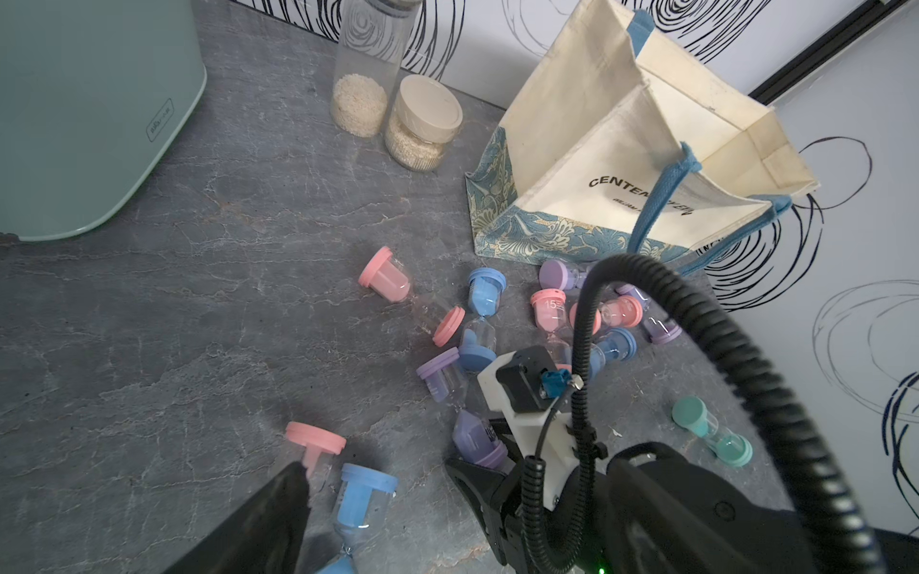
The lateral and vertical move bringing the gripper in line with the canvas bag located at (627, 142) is fifteen centimetres to the right and seven centimetres up.
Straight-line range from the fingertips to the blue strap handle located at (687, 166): twenty-nine centimetres.
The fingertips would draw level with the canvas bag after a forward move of twenty-five centimetres.
